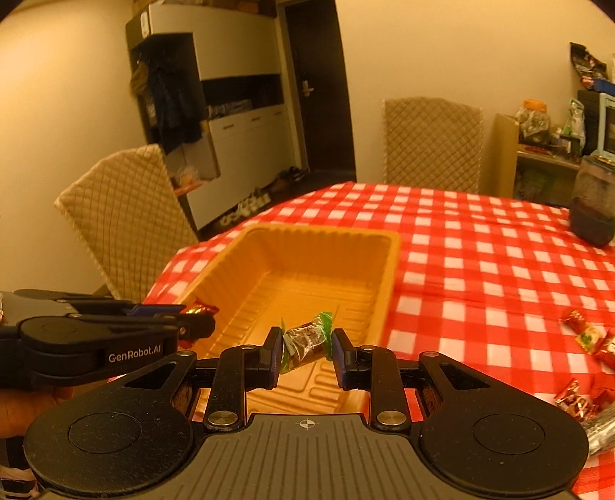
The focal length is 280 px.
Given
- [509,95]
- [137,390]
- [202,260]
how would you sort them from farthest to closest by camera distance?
1. [509,95]
2. [202,260]
3. [137,390]

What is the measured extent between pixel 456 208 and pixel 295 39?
320.4cm

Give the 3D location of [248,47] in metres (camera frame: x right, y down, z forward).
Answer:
(-0.563, -2.117, 2.165)

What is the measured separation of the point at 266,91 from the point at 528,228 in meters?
3.040

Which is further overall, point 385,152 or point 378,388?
point 385,152

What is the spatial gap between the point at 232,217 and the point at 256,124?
987mm

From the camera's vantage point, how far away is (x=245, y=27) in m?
2.039

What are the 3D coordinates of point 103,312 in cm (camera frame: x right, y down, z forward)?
(-14.8, 3.4, 16.9)

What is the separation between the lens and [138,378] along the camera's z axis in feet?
0.226

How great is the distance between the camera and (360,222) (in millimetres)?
519

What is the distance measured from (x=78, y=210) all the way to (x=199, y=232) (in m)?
1.596

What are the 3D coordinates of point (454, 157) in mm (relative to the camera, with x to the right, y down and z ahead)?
(619, -451, 1030)

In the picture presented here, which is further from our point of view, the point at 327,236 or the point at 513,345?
the point at 327,236

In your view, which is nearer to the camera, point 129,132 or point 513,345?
point 513,345

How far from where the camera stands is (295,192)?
291.7cm

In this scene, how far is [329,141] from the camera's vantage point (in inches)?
122.64

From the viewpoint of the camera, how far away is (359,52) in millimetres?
1132

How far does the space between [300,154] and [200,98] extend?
155.2 centimetres

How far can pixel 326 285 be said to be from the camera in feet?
1.257

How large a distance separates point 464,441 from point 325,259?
0.344 m

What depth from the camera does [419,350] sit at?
0.275 metres

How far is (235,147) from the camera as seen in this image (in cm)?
237.9

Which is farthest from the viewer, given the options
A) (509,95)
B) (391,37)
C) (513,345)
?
(391,37)
